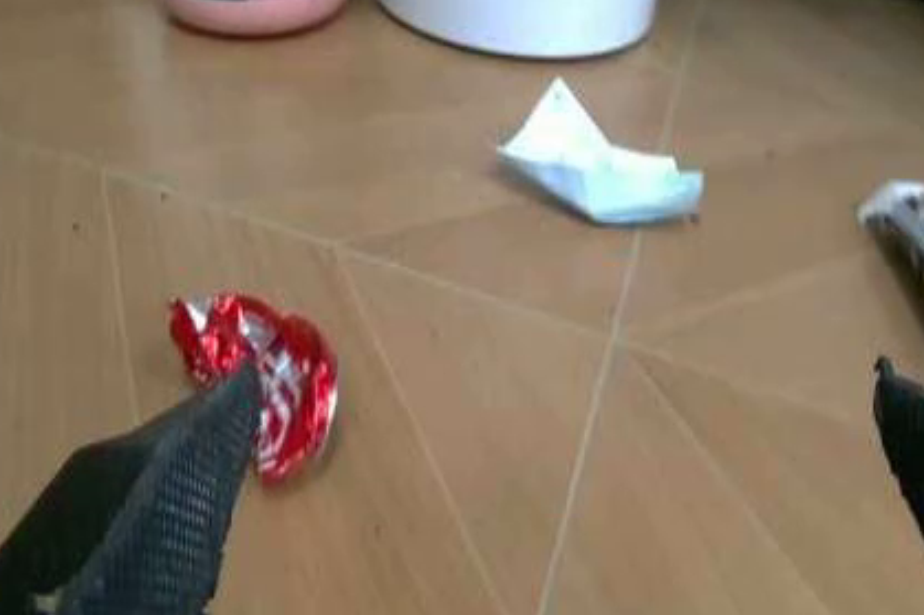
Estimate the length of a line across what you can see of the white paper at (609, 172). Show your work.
Real size ≈ 14.0 cm
Opposite edges: (528, 117), (676, 217)
Size in the image = √((676 - 528)² + (217 - 117)²) = 179 px
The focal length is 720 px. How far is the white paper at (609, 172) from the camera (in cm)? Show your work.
Distance from the camera = focal length × real size / size in the image = 720 × 14.0 / 179 = 56.3 cm
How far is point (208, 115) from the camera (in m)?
0.639
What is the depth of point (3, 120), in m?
0.605
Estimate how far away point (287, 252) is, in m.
0.515
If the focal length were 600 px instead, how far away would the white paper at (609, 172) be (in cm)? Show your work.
Distance from the camera = focal length × real size / size in the image = 600 × 14.0 / 179 = 46.9 cm
